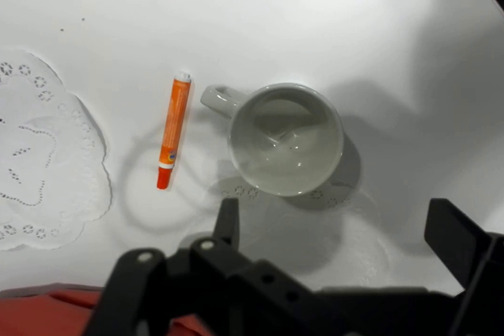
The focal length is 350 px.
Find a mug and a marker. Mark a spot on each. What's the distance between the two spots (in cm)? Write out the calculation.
Mug: pixel (285, 138), depth ≈ 37.0 cm
Marker: pixel (182, 82), depth ≈ 35.2 cm
Difference across the image ≈ 11.9 cm
Depth difference = 37.0 − 35.2 = 1.8 cm
Straight-line distance = √(difference across the image² + depth difference²) = √(11.9² + 1.8²) = 12.0 cm
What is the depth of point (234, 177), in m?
0.397
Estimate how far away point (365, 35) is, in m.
0.332
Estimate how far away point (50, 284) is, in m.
0.479
